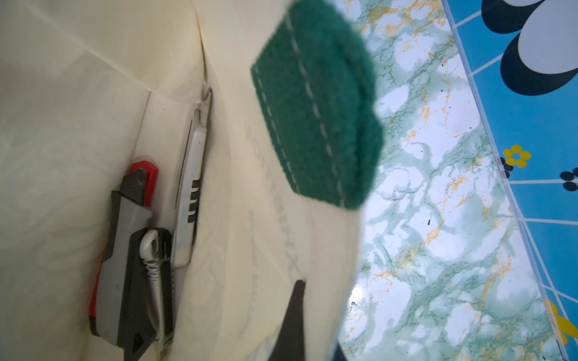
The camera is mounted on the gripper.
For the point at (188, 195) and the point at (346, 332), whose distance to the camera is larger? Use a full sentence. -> Of the pair the point at (188, 195) and the point at (346, 332), the one farther out is the point at (346, 332).
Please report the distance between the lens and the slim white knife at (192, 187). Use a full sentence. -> Measured from the camera, the slim white knife at (192, 187) is 16.8 cm away.
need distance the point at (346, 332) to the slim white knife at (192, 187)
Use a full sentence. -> The estimated distance from the slim white knife at (192, 187) to the point at (346, 332) is 22.5 cm.
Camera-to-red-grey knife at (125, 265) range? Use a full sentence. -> Measured from the camera, the red-grey knife at (125, 265) is 14.8 cm away.
